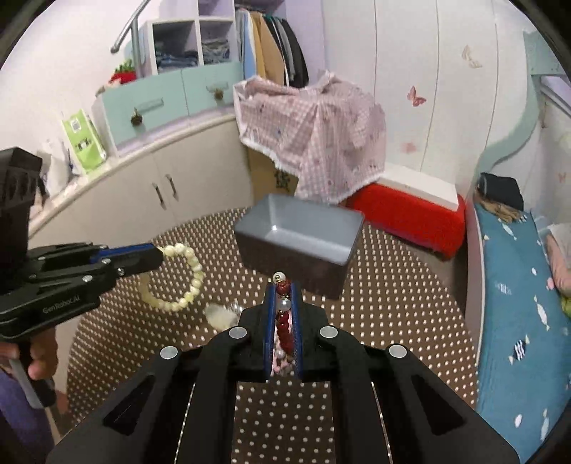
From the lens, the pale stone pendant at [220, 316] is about 23.9 centimetres away.
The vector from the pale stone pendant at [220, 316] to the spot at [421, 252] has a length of 137.9 centimetres.
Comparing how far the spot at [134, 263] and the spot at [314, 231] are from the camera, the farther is the spot at [314, 231].
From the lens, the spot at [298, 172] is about 87.4 centimetres away.
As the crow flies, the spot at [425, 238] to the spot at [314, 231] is 115.3 centimetres.
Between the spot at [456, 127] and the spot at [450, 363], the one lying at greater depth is the spot at [456, 127].
